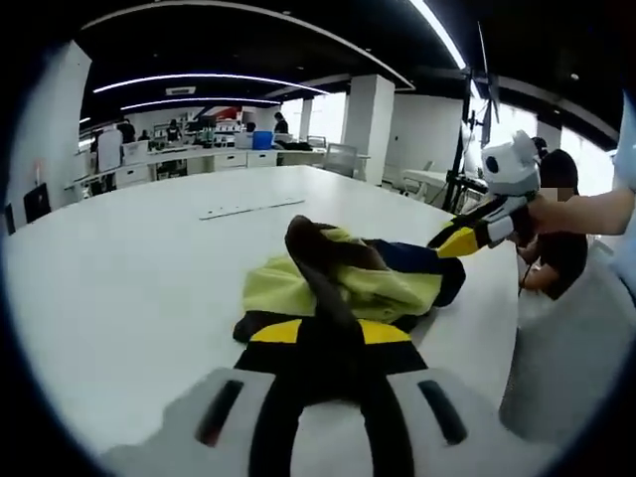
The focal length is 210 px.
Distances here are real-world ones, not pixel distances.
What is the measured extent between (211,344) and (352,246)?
0.16m

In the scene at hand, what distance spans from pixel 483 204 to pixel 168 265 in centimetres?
45.2

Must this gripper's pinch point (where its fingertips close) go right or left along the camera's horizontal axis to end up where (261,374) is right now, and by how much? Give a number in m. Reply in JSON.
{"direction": "left", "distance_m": 0.022}

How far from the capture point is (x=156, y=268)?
0.23m

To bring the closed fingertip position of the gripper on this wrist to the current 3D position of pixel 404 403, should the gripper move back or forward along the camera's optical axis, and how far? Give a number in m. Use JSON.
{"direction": "back", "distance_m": 0.078}

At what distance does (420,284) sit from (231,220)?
0.38 metres

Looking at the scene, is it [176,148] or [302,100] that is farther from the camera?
[302,100]

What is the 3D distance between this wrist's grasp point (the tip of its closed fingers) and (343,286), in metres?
0.04

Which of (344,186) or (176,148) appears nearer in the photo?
(344,186)

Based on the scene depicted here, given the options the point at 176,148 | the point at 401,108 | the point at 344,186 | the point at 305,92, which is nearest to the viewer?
the point at 344,186

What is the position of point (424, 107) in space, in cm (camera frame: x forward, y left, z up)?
(404.4, -235.5, 307.1)

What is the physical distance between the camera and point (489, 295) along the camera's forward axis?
0.26 meters

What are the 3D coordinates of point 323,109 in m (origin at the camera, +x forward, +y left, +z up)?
(5.332, 0.137, 3.596)

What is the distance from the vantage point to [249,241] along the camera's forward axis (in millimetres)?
339

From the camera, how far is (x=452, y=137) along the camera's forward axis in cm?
382.1

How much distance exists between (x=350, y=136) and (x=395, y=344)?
485.3 cm

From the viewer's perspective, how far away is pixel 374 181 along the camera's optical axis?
4.63 meters

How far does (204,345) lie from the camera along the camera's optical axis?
151mm

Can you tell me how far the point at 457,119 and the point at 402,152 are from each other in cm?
168.0

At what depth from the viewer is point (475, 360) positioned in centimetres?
15.6

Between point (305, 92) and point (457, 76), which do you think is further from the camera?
point (305, 92)

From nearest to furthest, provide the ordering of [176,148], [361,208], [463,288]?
1. [463,288]
2. [361,208]
3. [176,148]

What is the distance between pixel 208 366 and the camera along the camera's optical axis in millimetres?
133

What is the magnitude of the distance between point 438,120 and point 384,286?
5293 millimetres

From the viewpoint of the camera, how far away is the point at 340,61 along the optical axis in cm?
325.4

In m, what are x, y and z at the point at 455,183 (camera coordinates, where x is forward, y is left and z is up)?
(0.828, -0.593, 0.235)

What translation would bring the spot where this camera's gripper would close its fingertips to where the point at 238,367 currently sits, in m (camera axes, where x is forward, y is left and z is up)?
(-0.059, 0.033, -0.003)
